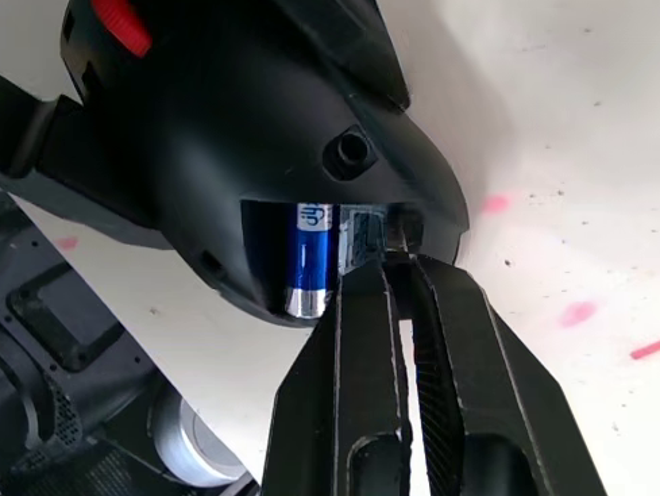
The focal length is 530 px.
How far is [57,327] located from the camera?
0.341 metres

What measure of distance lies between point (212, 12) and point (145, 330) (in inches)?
4.59

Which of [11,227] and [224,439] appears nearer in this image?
[224,439]

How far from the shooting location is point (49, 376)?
1.087 feet

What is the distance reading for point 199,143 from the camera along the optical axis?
0.346ft

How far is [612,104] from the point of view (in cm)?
11.2

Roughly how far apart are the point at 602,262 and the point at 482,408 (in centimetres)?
8.3

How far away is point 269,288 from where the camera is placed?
12.4 cm

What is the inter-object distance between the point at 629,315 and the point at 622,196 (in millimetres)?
31

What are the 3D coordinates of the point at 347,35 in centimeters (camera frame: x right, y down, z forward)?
(0.3, -3.8, 9.4)

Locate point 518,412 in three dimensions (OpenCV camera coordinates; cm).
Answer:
(2.2, 1.9, 6.1)

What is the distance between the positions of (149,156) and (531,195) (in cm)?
8.8

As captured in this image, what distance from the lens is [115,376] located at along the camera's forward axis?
357mm

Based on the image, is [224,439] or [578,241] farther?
[224,439]

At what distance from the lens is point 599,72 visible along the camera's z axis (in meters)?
0.110

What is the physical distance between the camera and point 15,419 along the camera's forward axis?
1.042 feet

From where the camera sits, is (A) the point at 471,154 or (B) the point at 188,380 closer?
(A) the point at 471,154

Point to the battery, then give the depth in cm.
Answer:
(309, 261), 12.1 cm
